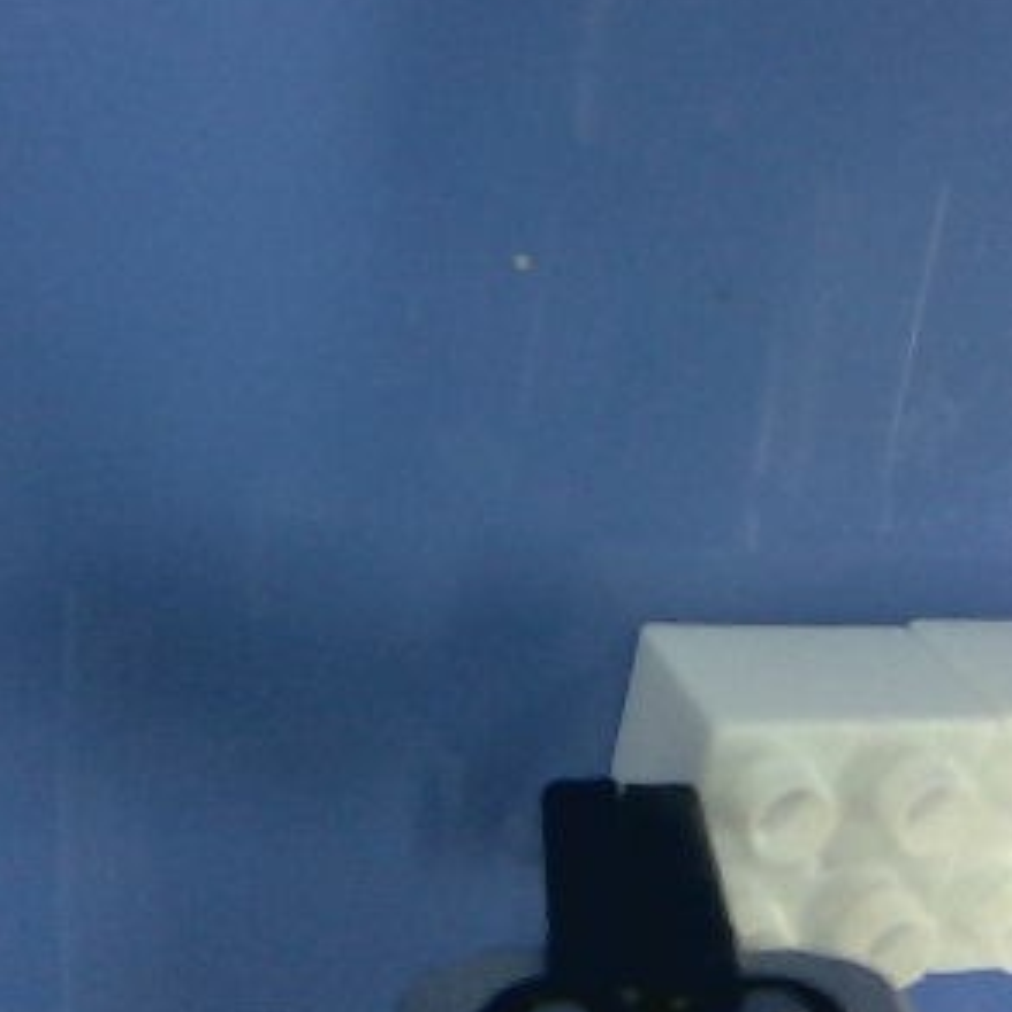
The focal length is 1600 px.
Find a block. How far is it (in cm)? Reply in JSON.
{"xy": [941, 796], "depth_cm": 15.7}
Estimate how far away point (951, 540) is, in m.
0.177
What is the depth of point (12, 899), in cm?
15.9
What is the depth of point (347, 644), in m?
0.160
